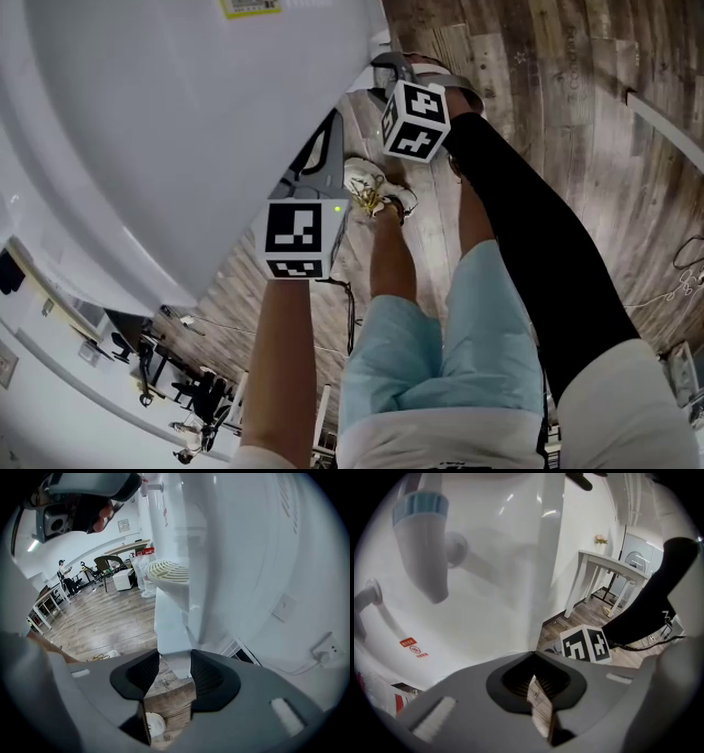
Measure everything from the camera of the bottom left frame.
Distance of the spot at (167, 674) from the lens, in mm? 343 mm
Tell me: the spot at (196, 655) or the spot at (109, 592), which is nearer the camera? The spot at (196, 655)
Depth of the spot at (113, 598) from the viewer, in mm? 1055 mm
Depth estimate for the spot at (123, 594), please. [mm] 1118 mm
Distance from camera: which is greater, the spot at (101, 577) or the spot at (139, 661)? The spot at (101, 577)
